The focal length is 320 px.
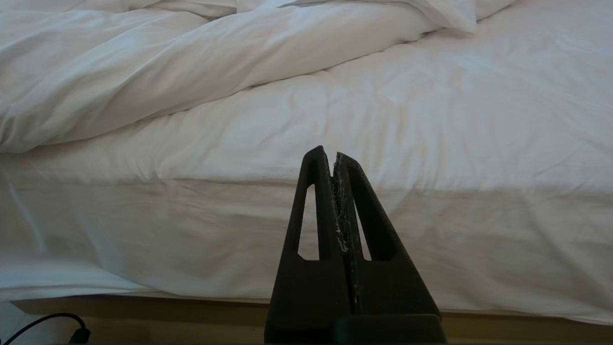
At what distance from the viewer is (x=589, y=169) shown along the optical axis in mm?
367

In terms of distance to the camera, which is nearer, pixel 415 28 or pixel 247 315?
pixel 415 28

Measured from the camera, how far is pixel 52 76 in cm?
32.9

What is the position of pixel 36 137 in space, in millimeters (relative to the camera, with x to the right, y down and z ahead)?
(-284, -36, 340)

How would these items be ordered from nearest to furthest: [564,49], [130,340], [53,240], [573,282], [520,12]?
[573,282] → [53,240] → [564,49] → [520,12] → [130,340]

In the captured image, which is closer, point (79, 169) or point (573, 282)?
point (79, 169)

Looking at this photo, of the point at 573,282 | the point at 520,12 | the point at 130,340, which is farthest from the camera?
the point at 130,340

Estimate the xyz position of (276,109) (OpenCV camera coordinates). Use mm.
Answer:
(-37, -77, 402)

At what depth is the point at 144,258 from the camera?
454mm

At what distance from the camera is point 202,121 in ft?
1.294

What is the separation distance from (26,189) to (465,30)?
693mm

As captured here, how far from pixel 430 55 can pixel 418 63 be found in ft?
0.127

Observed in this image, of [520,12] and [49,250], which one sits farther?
[520,12]

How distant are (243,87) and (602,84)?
51.0 centimetres

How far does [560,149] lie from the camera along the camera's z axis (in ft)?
1.246

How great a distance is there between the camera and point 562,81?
18.45 inches

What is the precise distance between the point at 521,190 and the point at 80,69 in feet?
1.619

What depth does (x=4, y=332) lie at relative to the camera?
2.509 ft

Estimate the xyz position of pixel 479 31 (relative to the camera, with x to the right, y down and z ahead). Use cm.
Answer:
(31.7, -25.9, 59.2)

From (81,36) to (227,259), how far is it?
314 millimetres

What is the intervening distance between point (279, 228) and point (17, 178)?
0.324 metres

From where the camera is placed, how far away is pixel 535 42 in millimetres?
566

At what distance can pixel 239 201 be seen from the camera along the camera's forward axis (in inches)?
15.18
